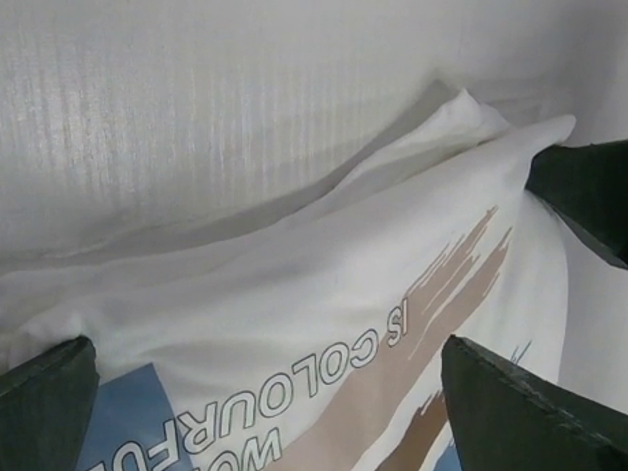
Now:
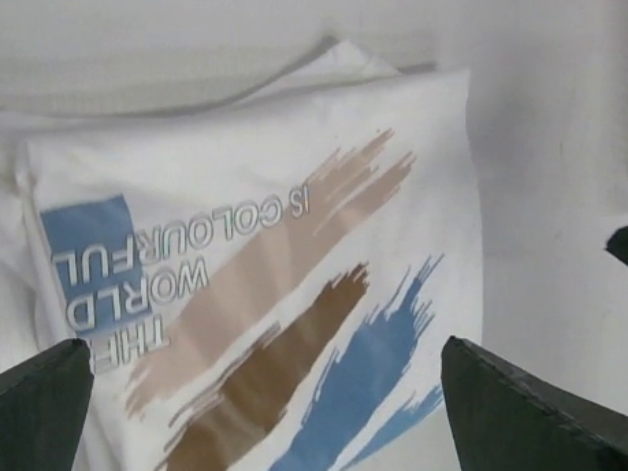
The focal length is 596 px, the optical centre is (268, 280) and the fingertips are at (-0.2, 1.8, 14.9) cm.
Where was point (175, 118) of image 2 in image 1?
[245, 240]
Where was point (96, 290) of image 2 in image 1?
out of view
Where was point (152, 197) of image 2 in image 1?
[202, 362]
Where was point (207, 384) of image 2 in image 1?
out of view
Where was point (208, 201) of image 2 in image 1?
[287, 353]
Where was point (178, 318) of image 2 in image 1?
out of view
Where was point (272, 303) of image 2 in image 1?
[357, 455]
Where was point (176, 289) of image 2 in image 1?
out of view
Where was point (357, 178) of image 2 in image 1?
[458, 274]
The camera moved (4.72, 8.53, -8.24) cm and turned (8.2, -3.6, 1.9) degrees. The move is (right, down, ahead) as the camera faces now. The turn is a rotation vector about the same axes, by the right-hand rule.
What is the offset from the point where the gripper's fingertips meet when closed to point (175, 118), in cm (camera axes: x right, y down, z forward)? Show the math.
Match in image 1: (245, 240)
Lens distortion: small
With the camera's turn undone = (245, 240) rotated by (-8.2, 3.6, -1.9) degrees = (283, 326)
Parallax in y = 326 − 118 = 208 px
Pixels from centre = 326 − 280 = 46 px
Depth = (focal length × move down − pixels from centre × move ahead) / parallax = (596 × 8.53 − 46 × (-8.24)) / 208 = (5083.88 − (-379.04)) / 208 = 5462.92 / 208 = 26.3 cm
Right of the camera = (x − centre x) × depth / focal length = (175 − 268) × 26.3 / 596 = -4.1 cm
Down from the camera = (y − centre y) × depth / focal length = (118 − 280) × 26.3 / 596 = -7.1 cm
From the fingertips = (right, down, depth) − fingertips = (-4.1, -7.1, 26.3) − (-0.2, 1.8, 14.9) = (-3.9, -8.9, 11.4) cm
Would closing now pinch that exact spot? no
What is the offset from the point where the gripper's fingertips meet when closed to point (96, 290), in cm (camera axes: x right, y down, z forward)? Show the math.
Match in image 1: out of view, so can't triangulate
Estimated depth ≈ 24.2 cm
Right of the camera = (x − centre x) × depth / focal length = (96 − 268) × 24.2 / 596 = -7.0 cm
Down from the camera = (y − centre y) × depth / focal length = (290 − 280) × 24.2 / 596 = 0.4 cm
From the fingertips = (right, down, depth) − fingertips = (-7.0, 0.4, 24.2) − (-0.2, 1.8, 14.9) = (-6.8, -1.4, 9.3) cm
Would closing now pinch that exact spot? no
